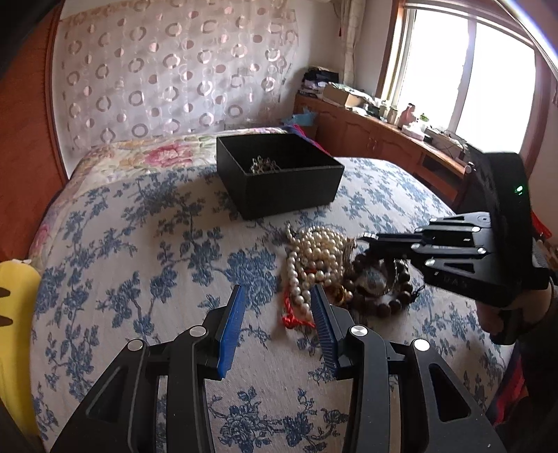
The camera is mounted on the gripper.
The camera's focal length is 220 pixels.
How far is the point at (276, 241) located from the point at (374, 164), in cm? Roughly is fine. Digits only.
35
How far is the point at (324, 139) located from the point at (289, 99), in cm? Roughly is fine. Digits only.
65
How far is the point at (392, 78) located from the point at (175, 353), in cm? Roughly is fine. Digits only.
230
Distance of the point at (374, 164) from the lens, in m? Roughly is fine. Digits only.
0.43
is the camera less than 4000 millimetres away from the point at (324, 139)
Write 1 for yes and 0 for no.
1
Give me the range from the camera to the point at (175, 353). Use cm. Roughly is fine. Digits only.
6
